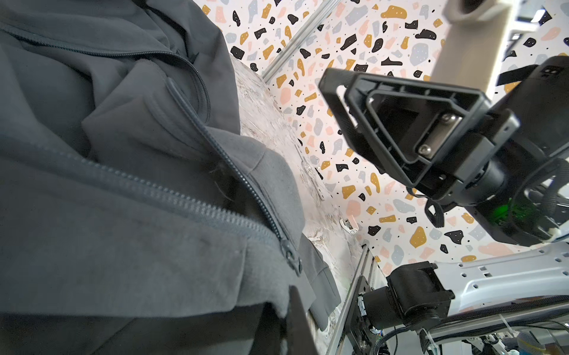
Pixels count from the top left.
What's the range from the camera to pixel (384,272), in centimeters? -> ~70.1 cm
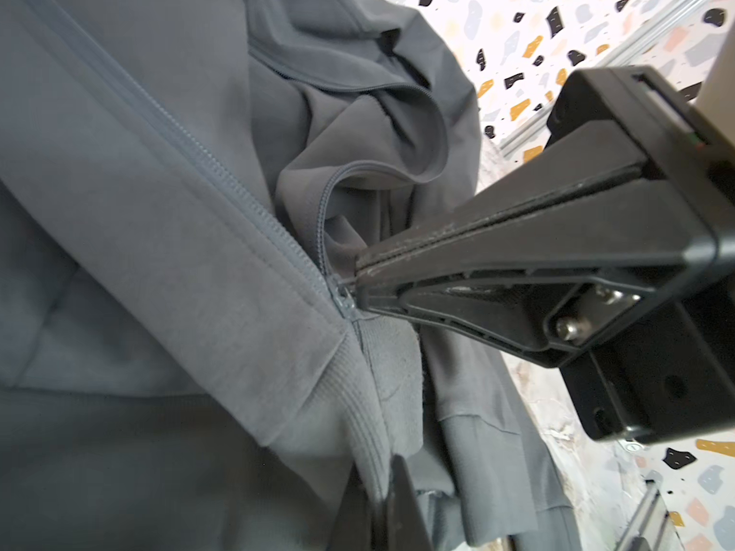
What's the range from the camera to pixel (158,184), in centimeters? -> ~8.7 cm
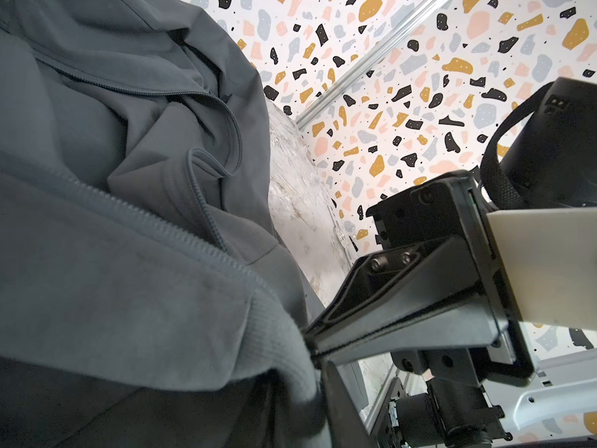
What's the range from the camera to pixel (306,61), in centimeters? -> ~72.7 cm
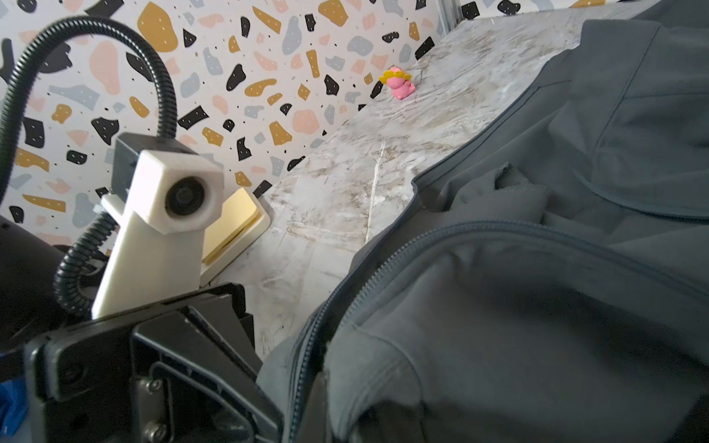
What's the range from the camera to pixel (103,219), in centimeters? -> ~15.0 cm
